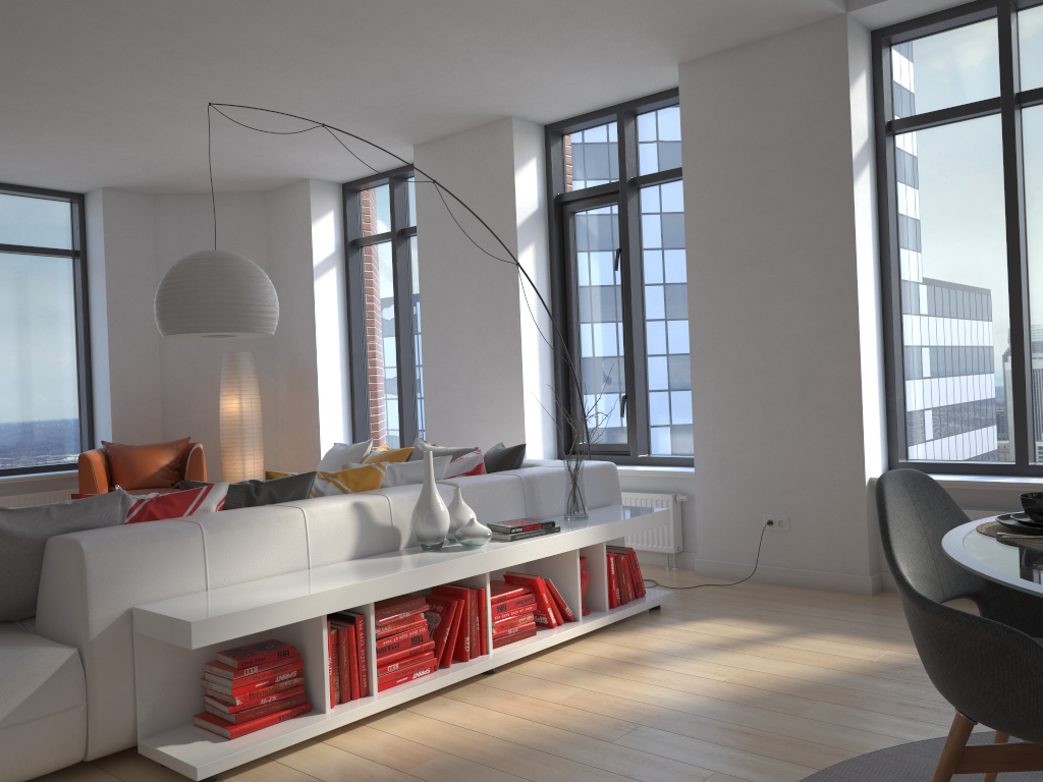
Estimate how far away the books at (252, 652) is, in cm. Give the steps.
Endpoints: (219, 661), (293, 645)
True span ≈ 25.2 cm
Apparent span = √((293 - 219)² + (661 - 645)²) = 76 px
Focal length ≈ 900 px
Depth = focal length · true span / apparent span = 900 · 25.2 / 76 = 298.4 cm
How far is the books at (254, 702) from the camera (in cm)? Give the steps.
Endpoints: (204, 695), (305, 691)
True span ≈ 33.2 cm
Apparent span = √((305 - 204)² + (695 - 691)²) = 101 px
Depth = focal length · true span / apparent span = 900 · 33.2 / 101 = 295.8 cm
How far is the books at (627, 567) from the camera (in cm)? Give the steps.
Endpoints: (618, 545), (638, 598)
True span ≈ 27.9 cm
Apparent span = √((638 - 618)² + (598 - 545)²) = 57 px
Depth = focal length · true span / apparent span = 900 · 27.9 / 57 = 440.5 cm
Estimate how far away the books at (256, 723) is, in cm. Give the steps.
Endpoints: (194, 721), (311, 709)
True span ≈ 38.7 cm
Apparent span = √((311 - 194)² + (721 - 709)²) = 118 px
Depth = focal length · true span / apparent span = 900 · 38.7 / 118 = 295.2 cm
